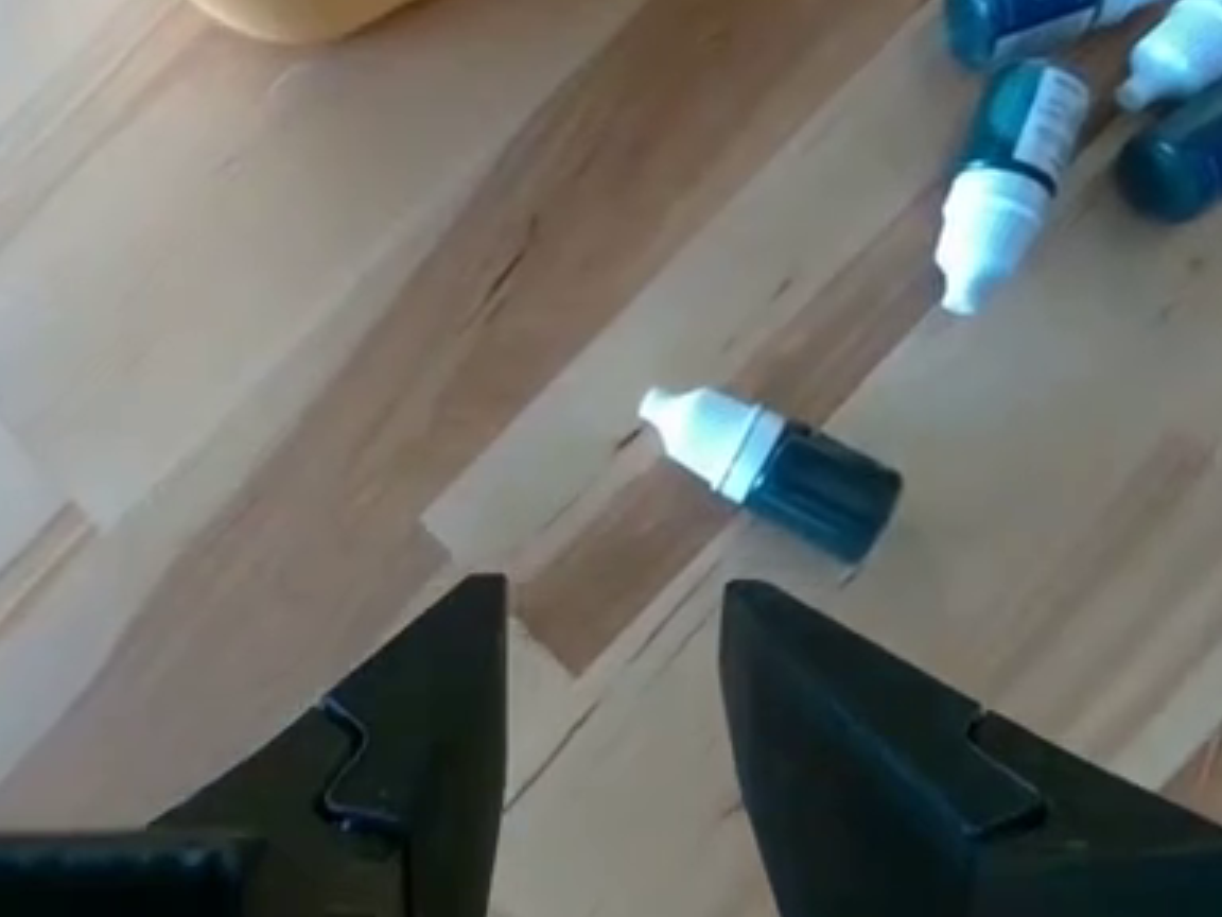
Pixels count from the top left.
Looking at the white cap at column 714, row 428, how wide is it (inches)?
Around 0.6 in
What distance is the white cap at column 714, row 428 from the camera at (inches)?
Around 7.5 in
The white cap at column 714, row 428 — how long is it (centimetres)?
Around 2.6 cm
